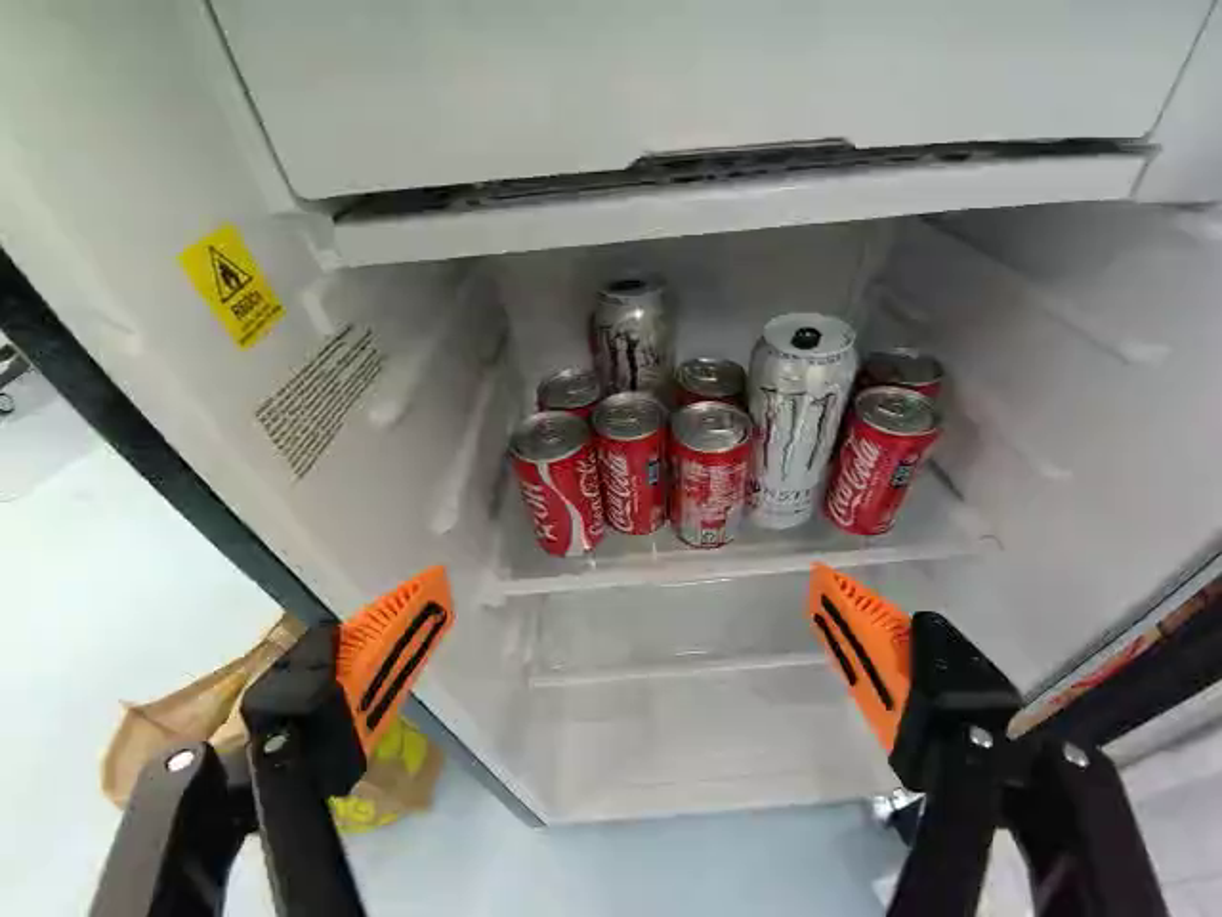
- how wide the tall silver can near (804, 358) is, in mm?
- approximately 54 millimetres
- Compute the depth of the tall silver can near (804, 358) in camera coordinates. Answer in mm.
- approximately 266 millimetres
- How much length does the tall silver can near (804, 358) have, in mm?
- approximately 151 millimetres
